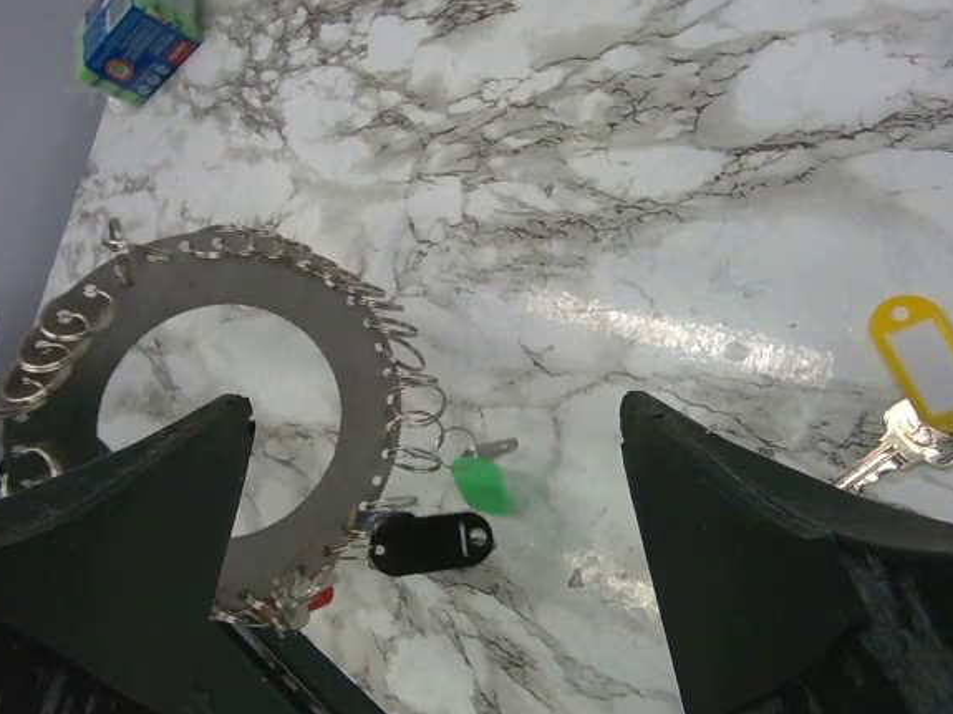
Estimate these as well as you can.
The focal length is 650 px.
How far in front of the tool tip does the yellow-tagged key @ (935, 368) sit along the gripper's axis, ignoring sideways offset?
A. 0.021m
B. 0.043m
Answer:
B
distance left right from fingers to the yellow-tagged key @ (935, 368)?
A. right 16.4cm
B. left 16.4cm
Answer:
A
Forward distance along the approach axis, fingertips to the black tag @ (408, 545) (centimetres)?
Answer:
1.4cm
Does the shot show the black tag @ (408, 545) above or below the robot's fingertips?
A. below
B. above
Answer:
A
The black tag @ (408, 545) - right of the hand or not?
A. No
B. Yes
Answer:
A
